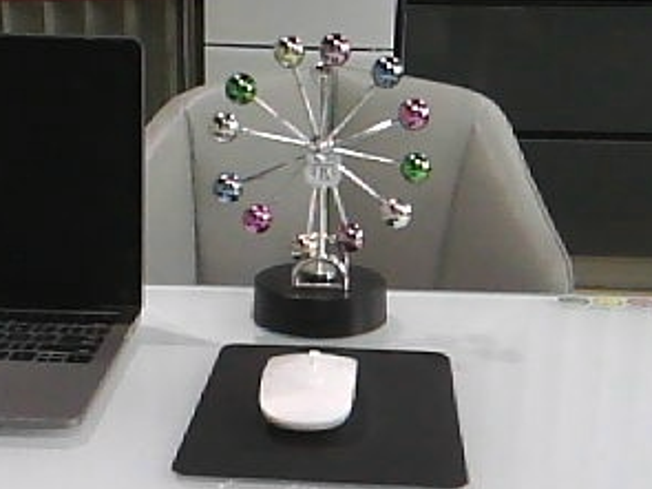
- Could you estimate how far point (434, 259) is from the camera?
[A] 103in
[B] 160in
[C] 66in
[D] 42in
- [D]
- Along the viewing direction, how far away is point (32, 414)?
[A] 25in
[B] 18in
- [A]
- How much distance separates the camera from point (171, 295)?
[A] 21in
[B] 35in
- [B]
- How far from the camera would you say point (319, 381) is?
[A] 14in
[B] 8in
[C] 48in
[D] 26in
- [D]
